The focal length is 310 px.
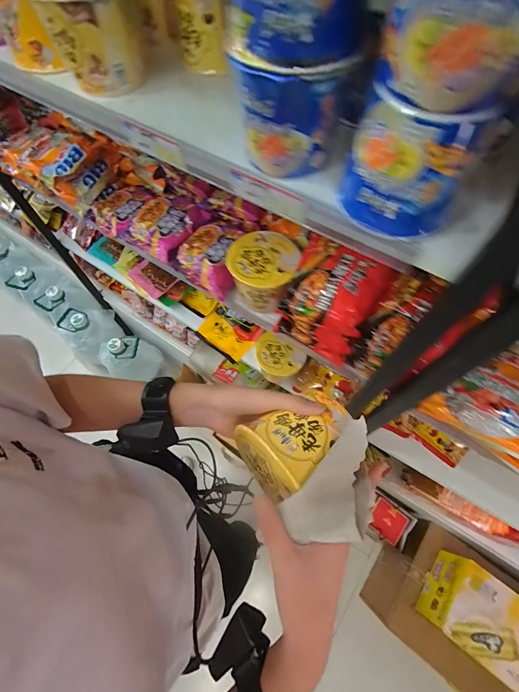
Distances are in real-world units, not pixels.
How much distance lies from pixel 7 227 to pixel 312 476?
2267 mm

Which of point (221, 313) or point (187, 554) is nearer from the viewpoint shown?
point (187, 554)

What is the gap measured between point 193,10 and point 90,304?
1.260 metres

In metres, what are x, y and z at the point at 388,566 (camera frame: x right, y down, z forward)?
(0.467, 0.795, 1.116)

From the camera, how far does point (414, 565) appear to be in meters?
1.056

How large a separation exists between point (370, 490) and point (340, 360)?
11.09 inches

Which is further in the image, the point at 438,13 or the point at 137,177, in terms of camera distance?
the point at 137,177

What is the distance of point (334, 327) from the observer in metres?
0.484

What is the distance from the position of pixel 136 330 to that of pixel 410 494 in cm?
129.1

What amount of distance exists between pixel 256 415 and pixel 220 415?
4.3cm

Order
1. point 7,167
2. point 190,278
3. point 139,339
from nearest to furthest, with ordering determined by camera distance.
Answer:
point 190,278
point 7,167
point 139,339

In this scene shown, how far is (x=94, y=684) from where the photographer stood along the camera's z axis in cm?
22.4

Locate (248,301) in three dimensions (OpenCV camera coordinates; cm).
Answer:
(-2.2, -8.8, 60.7)

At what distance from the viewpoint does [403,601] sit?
1016 mm

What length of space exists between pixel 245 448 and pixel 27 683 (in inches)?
9.19

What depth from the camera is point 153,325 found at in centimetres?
131.0

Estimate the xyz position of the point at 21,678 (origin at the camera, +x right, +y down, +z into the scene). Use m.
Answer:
(-0.136, 0.191, 0.177)

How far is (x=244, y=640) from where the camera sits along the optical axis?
0.314 m

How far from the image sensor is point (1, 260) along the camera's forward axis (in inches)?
70.31

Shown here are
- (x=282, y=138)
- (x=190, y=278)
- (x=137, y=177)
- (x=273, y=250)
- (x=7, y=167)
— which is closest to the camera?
(x=282, y=138)

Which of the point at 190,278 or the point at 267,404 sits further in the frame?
the point at 190,278

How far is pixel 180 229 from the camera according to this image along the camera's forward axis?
2.174 feet

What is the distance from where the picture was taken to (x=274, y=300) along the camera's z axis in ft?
1.948
